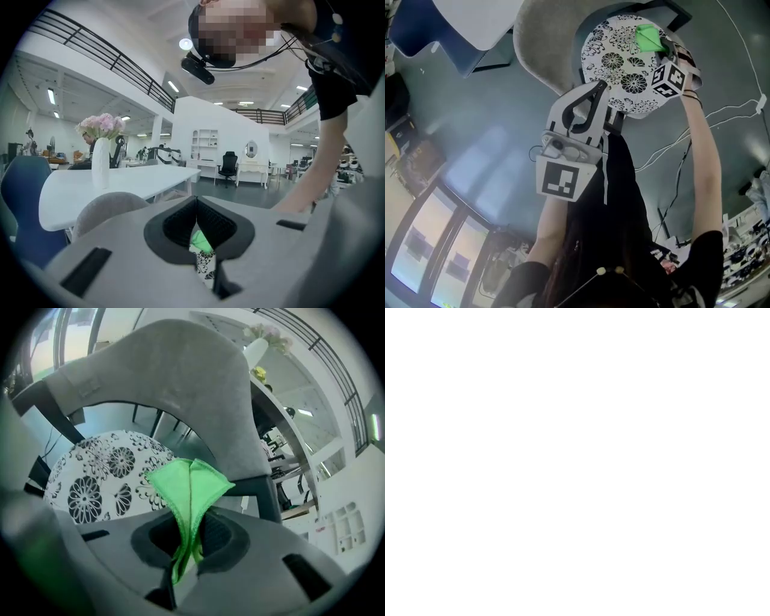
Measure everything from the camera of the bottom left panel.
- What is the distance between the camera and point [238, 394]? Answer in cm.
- The range from the camera to point [238, 394] is 16.8 centimetres.
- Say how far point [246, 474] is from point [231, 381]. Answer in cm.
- The straight-line distance between point [246, 474] and point [231, 381] is 21.8 centimetres.
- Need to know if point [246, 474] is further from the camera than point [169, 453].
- nope
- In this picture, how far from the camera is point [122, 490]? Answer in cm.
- The depth of point [122, 490] is 17.2 centimetres.
